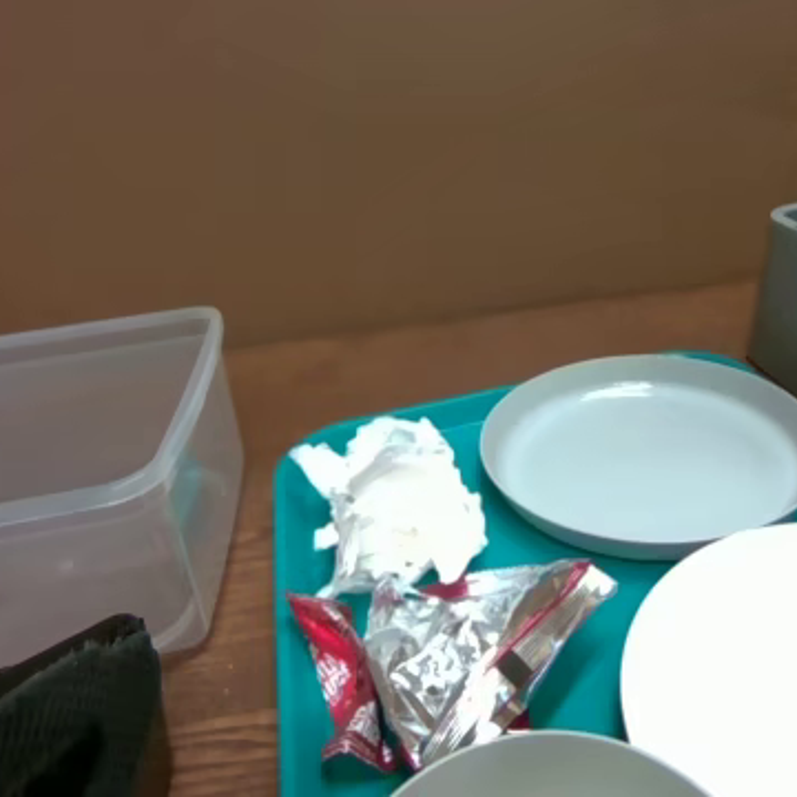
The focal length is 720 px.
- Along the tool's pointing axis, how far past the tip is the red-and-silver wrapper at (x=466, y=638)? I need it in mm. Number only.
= 136
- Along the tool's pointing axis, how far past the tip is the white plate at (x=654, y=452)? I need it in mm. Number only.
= 293
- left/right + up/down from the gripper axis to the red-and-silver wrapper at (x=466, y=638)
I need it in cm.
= left by 1.3, down by 13.1
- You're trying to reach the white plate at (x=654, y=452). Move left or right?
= right
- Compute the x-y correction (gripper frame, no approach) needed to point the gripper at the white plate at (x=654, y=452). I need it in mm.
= right by 88, down by 139
